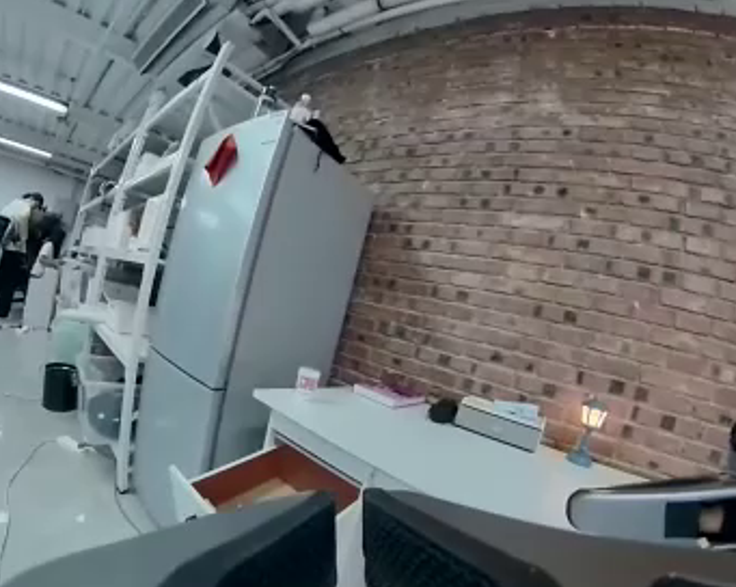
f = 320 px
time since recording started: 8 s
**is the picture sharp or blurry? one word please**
blurry

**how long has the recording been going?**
8 seconds

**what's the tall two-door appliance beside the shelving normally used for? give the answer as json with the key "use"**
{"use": "keeping food and drinks cold"}

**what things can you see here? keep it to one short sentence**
a fridge, white shelves, a white desk with an open drawer, a small lit lamp and a brick wall.

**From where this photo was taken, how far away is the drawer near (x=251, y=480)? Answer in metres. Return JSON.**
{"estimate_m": 0.703}

